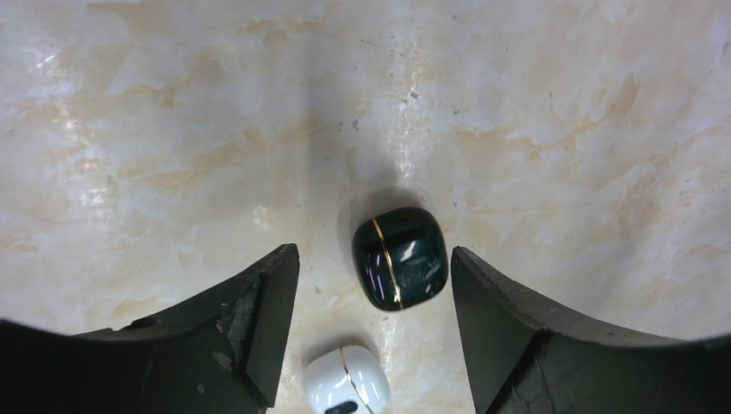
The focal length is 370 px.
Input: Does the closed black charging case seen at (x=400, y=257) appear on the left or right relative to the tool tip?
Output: right
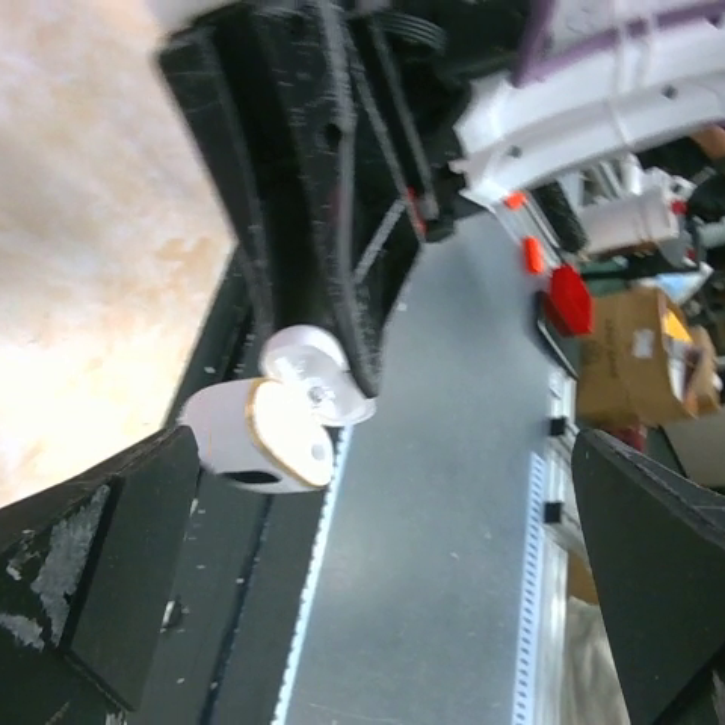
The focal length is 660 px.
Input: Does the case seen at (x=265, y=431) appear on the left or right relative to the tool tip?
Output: left
